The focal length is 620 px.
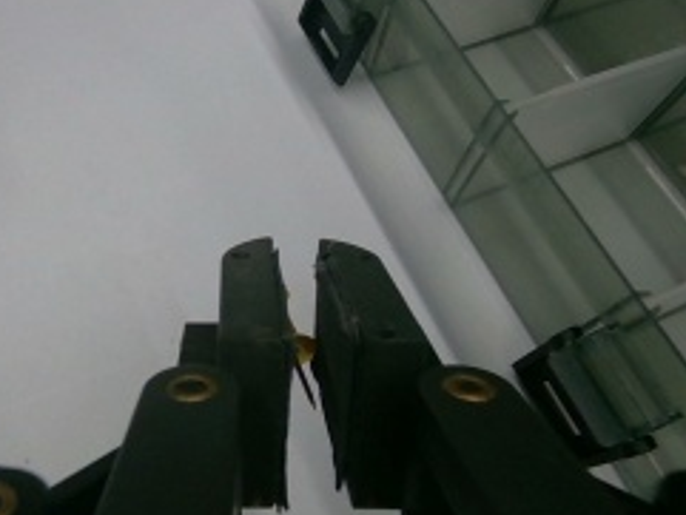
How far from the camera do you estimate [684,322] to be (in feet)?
0.56

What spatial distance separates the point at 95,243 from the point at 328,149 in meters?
0.07

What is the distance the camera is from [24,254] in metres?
0.15

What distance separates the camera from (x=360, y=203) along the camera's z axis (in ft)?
0.57

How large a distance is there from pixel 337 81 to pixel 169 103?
0.163ft

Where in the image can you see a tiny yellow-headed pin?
(303, 348)

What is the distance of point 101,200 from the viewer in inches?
6.30

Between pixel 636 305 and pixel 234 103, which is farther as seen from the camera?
pixel 234 103

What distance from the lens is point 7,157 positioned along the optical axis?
0.527 feet

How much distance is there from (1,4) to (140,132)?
70 mm

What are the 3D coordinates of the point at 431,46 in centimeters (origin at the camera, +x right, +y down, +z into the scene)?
(2.0, -5.0, 15.3)

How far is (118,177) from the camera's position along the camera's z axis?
0.16 meters

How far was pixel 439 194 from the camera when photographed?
178mm

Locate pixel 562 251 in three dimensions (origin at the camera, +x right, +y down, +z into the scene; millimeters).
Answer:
(45, -1, 137)

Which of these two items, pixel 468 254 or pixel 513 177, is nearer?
pixel 513 177

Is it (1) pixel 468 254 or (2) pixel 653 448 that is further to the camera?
(1) pixel 468 254

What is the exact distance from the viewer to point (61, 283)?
148 mm
